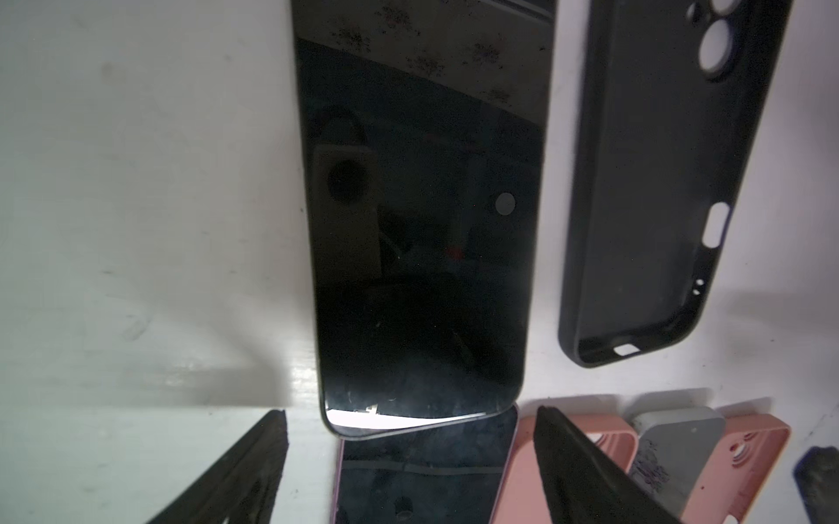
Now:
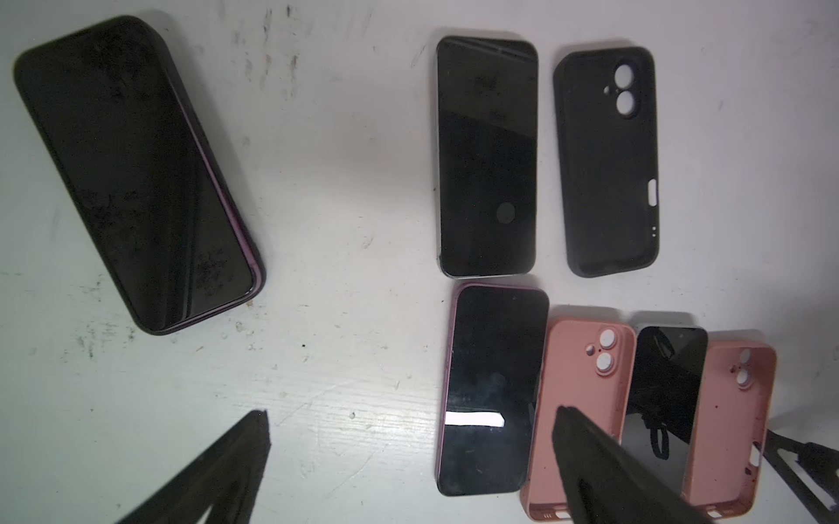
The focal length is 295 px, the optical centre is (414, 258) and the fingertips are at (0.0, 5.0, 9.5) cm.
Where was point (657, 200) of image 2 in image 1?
[723, 237]
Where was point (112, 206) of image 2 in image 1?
out of view
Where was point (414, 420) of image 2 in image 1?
out of view
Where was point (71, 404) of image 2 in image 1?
out of view
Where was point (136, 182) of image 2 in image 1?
out of view
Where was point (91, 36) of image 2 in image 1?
out of view
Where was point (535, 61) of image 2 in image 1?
out of view
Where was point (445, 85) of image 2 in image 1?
out of view
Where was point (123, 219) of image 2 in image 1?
out of view
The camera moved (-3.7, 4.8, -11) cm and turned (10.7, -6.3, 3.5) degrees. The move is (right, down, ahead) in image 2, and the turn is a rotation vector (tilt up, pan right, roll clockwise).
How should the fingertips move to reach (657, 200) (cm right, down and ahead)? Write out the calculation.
In image 1: (723, 237)
Lens distortion: small
Corrected for the turn = (723, 237) rotated by (-10.7, 6.3, -3.5) degrees = (799, 271)
Disparity in x = 799 - 657 = 142 px
Pixels from centre = 799 - 414 = 385 px
Depth = (focal length * move right - pixels from centre * move ahead) / disparity = (295 * (-3.7) - 385 * (-11)) / 142 = (-1091.5 - (-4235)) / 142 = 3143.5 / 142 = 22.1 cm
Right of the camera ≈ 18.3 cm
Down from the camera ≈ -4.1 cm
Offset = (right, down, depth) - fingertips = (18.3, -4.1, 22.1) - (0.0, 5.0, 9.5) = (18.3, -9.1, 12.6) cm
Is that point where the fingertips would close? no
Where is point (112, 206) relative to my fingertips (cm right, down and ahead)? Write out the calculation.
In image 1: out of view, so can't triangulate
Depth ≈ 16.3 cm
Right of the camera ≈ -16.7 cm
Down from the camera ≈ -2.7 cm
Offset = (right, down, depth) - fingertips = (-16.7, -2.7, 16.3) - (0.0, 5.0, 9.5) = (-16.7, -7.7, 6.8) cm
Is that point where the fingertips would close? no
